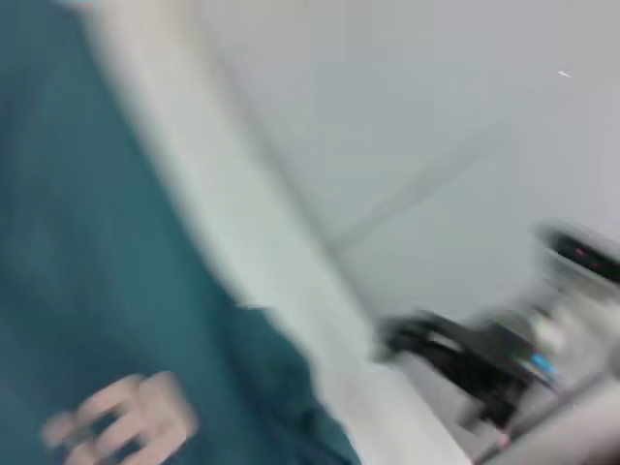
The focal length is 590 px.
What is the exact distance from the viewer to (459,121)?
89.2 centimetres

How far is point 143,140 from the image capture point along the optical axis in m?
0.573

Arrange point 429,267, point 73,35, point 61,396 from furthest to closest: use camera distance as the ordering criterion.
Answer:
point 429,267 → point 73,35 → point 61,396

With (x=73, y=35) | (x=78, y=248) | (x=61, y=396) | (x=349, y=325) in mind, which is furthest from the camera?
(x=349, y=325)

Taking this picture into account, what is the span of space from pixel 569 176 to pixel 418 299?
27.8 cm

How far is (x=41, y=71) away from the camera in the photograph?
48.0cm

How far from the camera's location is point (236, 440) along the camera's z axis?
1.338 ft

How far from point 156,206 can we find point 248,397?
18.3 cm

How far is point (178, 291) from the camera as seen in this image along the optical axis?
468 mm

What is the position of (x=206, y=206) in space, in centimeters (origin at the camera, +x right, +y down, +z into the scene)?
(-10.1, -3.1, 61.5)

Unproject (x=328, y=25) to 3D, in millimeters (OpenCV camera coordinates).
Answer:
(41, -346, 974)

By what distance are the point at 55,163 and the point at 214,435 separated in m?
0.222

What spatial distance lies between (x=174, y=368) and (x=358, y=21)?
729 mm

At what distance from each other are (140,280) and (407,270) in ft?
1.847

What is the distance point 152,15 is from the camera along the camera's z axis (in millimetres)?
804

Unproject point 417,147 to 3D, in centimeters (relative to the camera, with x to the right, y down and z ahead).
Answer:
(17.6, -13.8, 91.6)

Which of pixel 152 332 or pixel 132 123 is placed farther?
pixel 132 123

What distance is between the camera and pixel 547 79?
847 mm

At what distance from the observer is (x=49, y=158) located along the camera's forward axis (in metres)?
0.425

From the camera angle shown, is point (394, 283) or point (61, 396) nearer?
point (61, 396)

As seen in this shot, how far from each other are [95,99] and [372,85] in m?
0.518

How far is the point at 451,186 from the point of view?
2.940ft

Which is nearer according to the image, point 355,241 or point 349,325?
point 349,325
